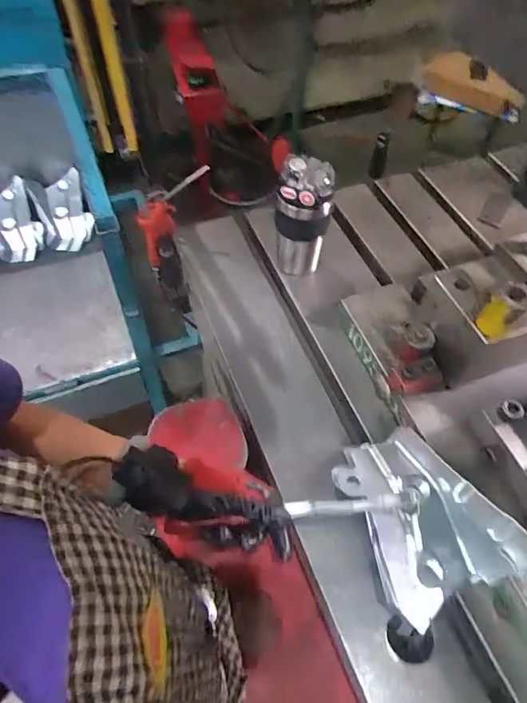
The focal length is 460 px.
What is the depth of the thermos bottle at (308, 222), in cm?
70.1
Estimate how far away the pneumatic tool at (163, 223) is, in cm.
78.9
